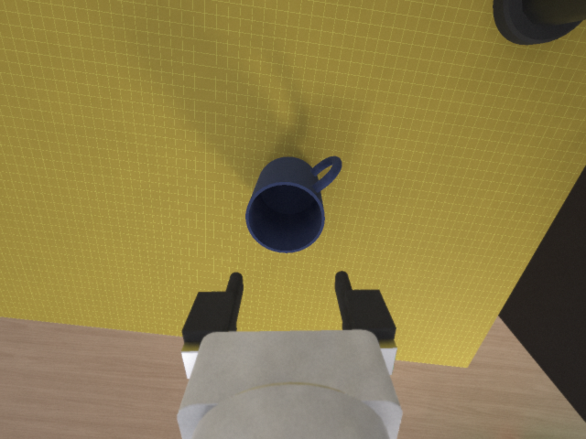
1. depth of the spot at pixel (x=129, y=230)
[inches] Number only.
16.5
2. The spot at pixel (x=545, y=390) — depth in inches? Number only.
64.7
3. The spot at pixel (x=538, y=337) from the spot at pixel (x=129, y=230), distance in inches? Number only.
29.9
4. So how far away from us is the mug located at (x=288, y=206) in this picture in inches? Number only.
15.4
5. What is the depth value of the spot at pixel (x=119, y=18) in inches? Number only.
12.1
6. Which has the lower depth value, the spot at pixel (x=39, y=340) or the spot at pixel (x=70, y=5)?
spot at pixel (x=70, y=5)
